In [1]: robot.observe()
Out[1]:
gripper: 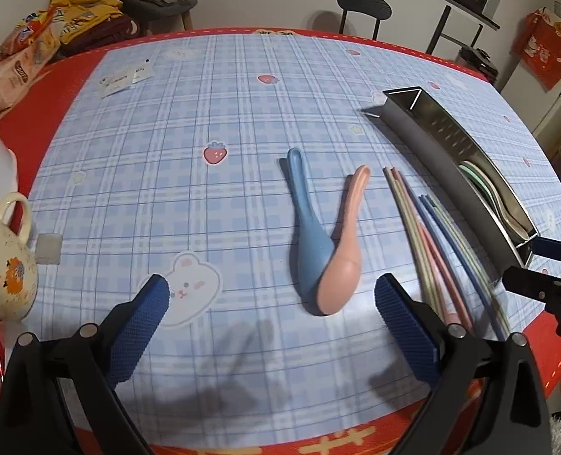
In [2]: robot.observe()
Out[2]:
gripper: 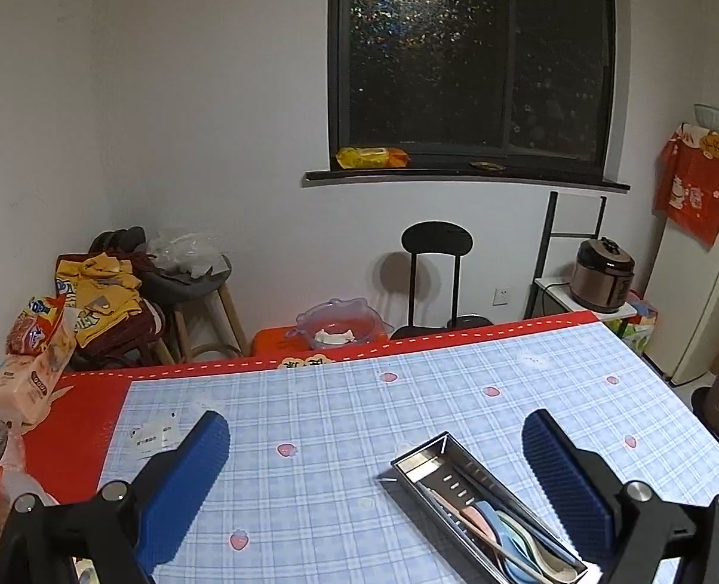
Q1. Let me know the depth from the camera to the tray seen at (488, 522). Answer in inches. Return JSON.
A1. {"value_in": 14.3}

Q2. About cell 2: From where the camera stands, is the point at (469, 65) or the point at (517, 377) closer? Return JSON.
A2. {"value": "point at (517, 377)"}

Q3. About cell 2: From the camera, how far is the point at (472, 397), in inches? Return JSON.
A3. {"value_in": 23.1}

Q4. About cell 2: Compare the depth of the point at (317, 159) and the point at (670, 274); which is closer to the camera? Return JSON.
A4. {"value": "point at (317, 159)"}

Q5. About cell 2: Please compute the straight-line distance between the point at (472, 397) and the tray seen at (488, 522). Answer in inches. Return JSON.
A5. {"value_in": 9.7}

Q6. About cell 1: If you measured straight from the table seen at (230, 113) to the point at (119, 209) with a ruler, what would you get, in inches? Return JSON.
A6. {"value_in": 6.6}

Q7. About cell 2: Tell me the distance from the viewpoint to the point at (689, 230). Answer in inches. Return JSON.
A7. {"value_in": 50.8}

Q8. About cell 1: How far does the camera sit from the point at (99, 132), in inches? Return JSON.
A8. {"value_in": 9.9}

